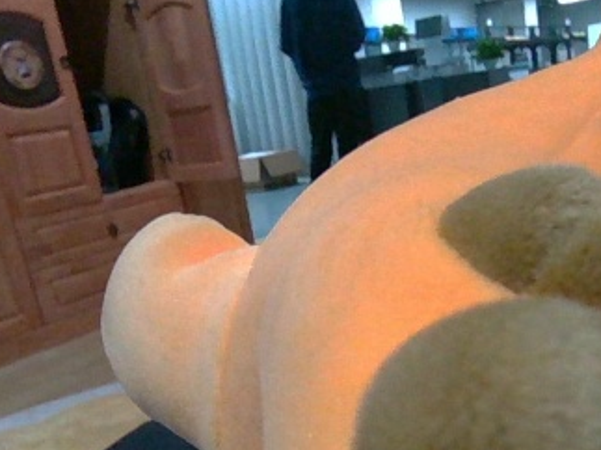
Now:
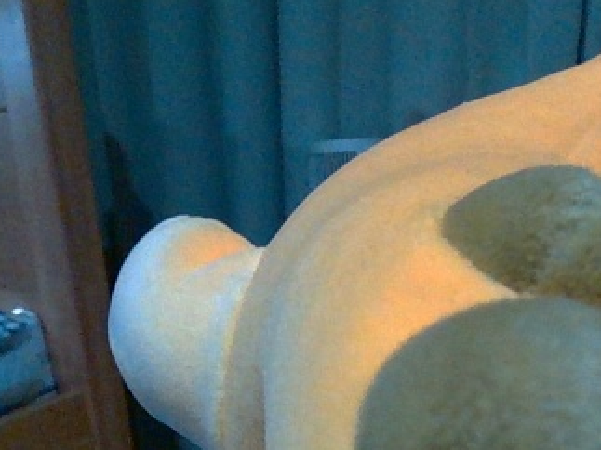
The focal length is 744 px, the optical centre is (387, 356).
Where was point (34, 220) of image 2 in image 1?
hidden
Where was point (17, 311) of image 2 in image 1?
hidden
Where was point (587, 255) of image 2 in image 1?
moved
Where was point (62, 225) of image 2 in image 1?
hidden
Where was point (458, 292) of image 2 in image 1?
moved
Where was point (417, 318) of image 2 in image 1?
moved
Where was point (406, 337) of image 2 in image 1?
moved
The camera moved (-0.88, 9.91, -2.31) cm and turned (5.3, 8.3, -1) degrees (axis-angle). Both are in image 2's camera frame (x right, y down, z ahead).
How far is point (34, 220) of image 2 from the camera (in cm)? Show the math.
In image 1: hidden, so can't triangulate
Depth by eye ≈ 76.0 cm
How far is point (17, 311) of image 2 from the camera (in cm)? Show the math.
In image 1: hidden, so can't triangulate
Depth by eye ≈ 80.8 cm
